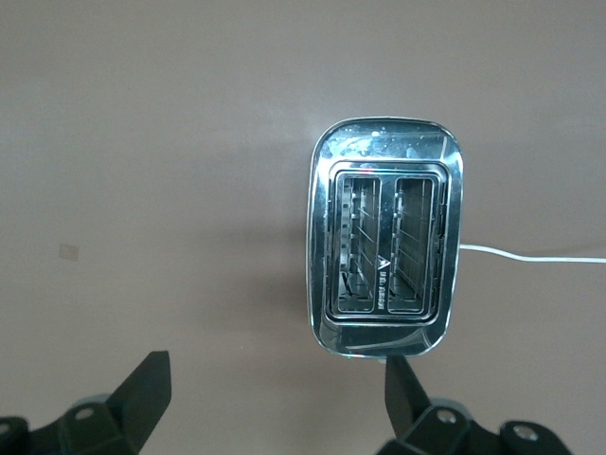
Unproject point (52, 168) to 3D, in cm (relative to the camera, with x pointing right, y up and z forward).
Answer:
(-37.5, 9.0, 53.8)

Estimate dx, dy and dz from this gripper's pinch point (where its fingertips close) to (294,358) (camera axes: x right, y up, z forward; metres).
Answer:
(-0.007, -0.146, 0.418)

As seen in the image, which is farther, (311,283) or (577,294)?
(577,294)

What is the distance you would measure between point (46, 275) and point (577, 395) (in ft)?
2.834

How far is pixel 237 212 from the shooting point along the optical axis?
0.548 m

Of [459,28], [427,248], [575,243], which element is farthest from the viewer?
[575,243]

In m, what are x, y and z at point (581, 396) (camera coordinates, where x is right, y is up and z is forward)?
(0.449, -0.272, 0.590)

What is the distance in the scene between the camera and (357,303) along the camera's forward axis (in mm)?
395

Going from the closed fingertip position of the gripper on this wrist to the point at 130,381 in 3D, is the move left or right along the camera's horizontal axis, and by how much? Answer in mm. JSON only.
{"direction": "left", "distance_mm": 49}

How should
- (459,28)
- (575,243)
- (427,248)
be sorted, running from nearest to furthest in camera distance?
(427,248) → (459,28) → (575,243)

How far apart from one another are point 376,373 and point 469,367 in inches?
5.88

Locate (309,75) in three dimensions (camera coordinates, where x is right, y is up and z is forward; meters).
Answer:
(0.005, 0.218, 0.519)

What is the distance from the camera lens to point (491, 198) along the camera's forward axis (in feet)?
1.784

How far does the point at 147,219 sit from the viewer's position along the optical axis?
0.549m

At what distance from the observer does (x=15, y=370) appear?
0.582 m

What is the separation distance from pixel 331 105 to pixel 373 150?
7.83 inches

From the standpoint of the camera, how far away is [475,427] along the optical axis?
107mm

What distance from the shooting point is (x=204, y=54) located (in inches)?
20.27

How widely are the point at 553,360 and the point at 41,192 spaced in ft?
2.745

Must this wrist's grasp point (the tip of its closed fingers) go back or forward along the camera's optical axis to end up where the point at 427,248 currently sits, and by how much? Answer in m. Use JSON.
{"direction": "forward", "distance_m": 0.213}

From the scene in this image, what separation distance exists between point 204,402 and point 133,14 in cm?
59.3

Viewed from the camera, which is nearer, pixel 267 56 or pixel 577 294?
pixel 267 56

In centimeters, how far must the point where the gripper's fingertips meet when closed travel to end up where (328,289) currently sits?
21.9

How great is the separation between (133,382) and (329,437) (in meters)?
0.568

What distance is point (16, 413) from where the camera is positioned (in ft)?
1.939

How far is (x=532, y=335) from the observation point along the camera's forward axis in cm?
57.5
